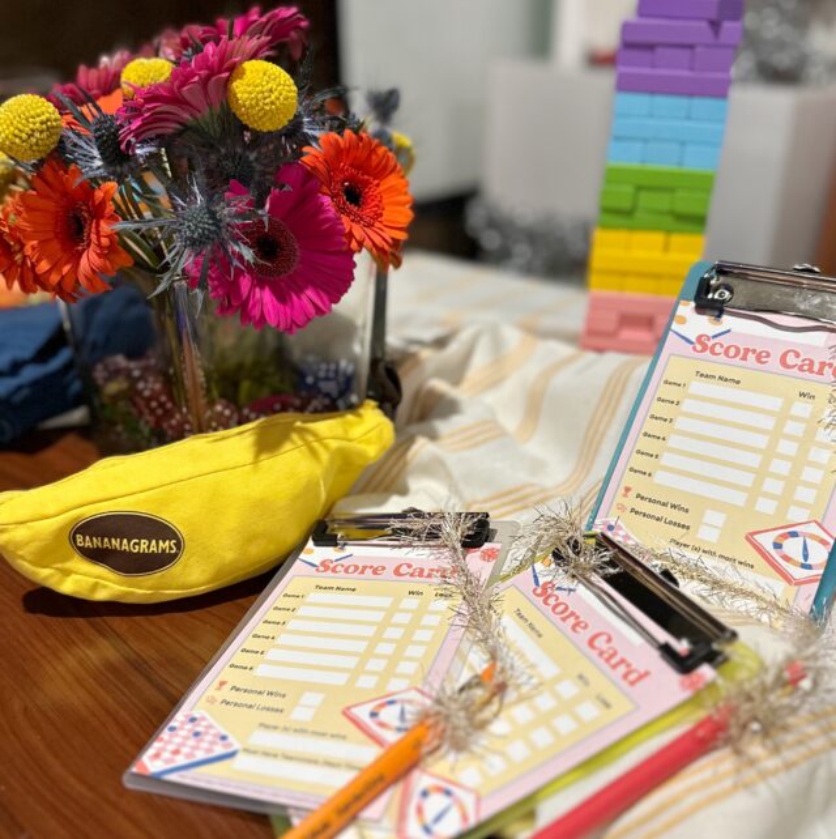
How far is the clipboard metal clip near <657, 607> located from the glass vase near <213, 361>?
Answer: 30.3 cm
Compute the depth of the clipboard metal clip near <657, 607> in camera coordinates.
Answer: 59.3 cm
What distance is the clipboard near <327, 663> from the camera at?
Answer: 60.7 cm
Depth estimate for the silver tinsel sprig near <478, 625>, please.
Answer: 60.7 cm
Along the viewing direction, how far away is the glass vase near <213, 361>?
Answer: 74.0 cm
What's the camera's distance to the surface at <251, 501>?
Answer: 66.5 cm
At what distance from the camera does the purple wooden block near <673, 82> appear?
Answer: 84.0 cm
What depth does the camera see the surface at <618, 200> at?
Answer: 86.8 cm
